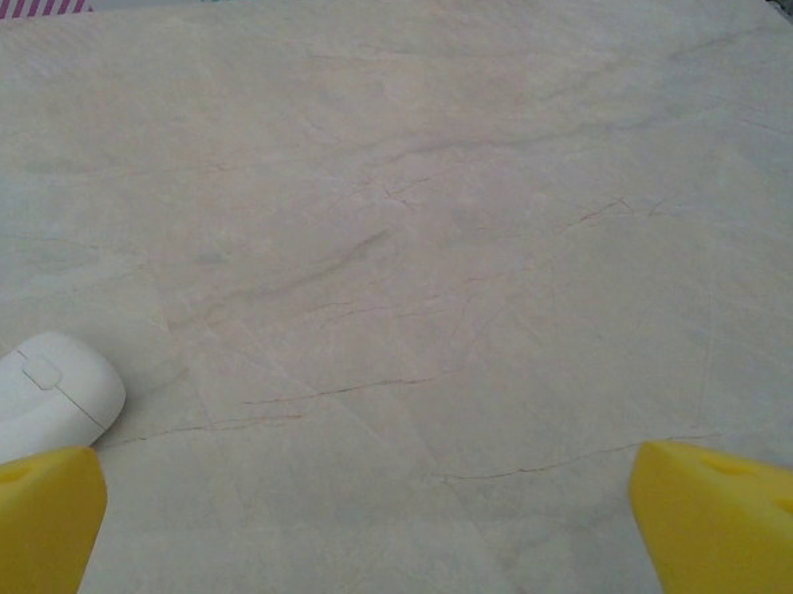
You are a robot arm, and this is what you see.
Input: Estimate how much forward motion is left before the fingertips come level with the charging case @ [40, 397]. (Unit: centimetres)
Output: around 6.0cm
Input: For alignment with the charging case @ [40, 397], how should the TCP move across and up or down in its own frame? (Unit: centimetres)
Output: left: 10.0cm, then down: 3.3cm
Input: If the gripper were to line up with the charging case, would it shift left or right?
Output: left
